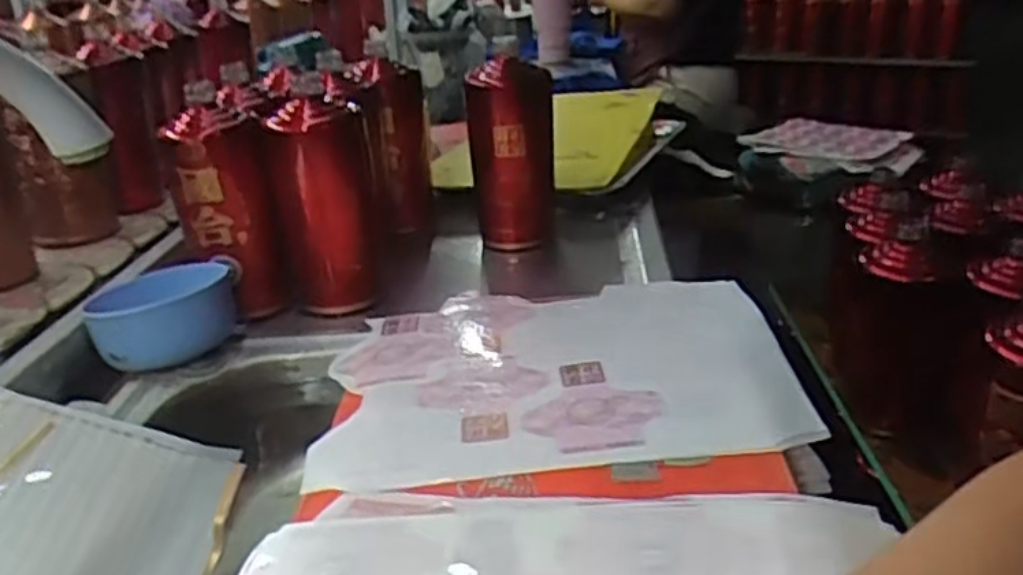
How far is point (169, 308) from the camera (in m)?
0.630
